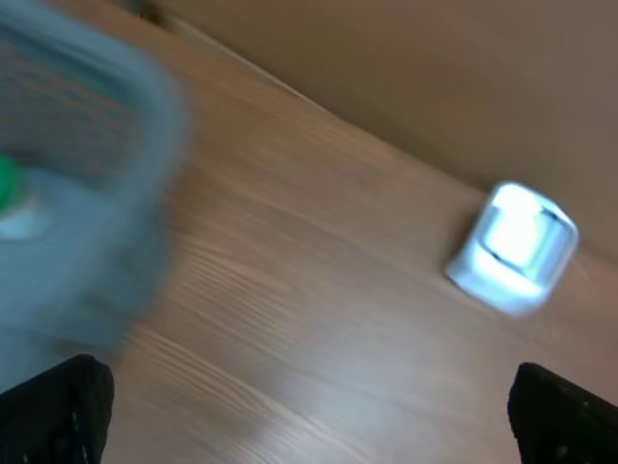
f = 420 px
You point straight at the grey plastic lattice basket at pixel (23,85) after moving 232 mm left and 31 mm up.
Seen from the camera, the grey plastic lattice basket lies at a depth of 339 mm.
